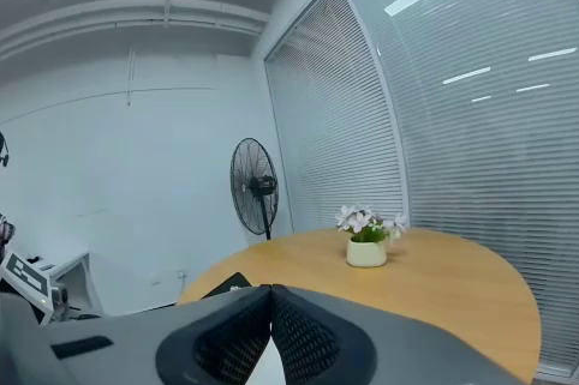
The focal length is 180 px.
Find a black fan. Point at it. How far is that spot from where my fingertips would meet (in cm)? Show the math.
Where the fingertips would meet: pixel (259, 280), depth ≈ 10.7 cm
Black fan: pixel (252, 175), depth ≈ 145.8 cm
Ahead = object depth - fingertip depth = 145.8 - 10.7 = 135.1 cm
Right of the fingertips ≈ -14.0 cm
Down from the fingertips ≈ -21.6 cm
Straight-line distance = √(ahead² + right² + down²) = √(135.1² + (-14.0)² + (-21.6)²) = 137.5 cm
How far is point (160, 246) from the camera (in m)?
1.430
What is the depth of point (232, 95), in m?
1.744
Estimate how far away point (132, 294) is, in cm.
129.1
